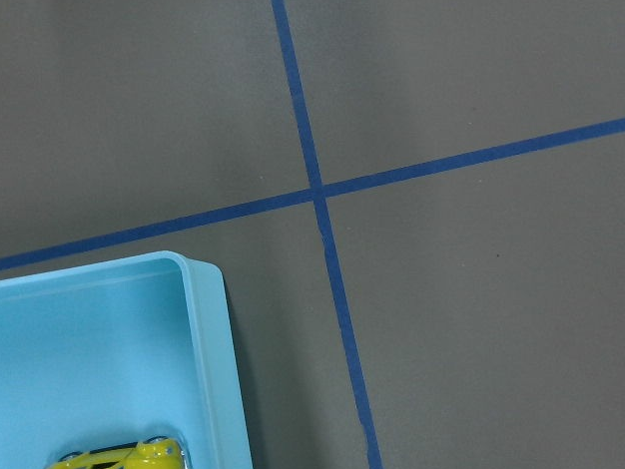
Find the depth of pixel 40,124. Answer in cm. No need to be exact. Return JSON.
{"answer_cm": 40}
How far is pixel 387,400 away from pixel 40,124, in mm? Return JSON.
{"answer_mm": 372}
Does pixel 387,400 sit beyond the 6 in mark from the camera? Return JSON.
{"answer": true}
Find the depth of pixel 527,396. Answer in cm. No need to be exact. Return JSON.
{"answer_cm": 36}
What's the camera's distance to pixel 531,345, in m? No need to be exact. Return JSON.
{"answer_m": 0.36}
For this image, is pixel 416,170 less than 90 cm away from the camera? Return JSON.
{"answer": true}
